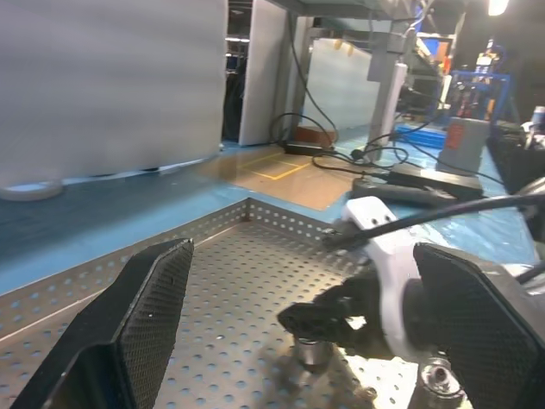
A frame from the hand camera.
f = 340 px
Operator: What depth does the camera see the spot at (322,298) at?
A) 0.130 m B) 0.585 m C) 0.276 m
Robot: C
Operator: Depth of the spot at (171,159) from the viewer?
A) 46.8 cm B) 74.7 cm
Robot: B
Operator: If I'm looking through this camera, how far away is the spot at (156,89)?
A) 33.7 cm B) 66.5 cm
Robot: B
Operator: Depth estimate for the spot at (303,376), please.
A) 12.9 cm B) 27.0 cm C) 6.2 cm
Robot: B
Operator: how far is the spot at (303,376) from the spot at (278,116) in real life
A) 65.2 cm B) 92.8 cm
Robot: B
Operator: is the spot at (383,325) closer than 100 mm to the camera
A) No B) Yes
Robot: A
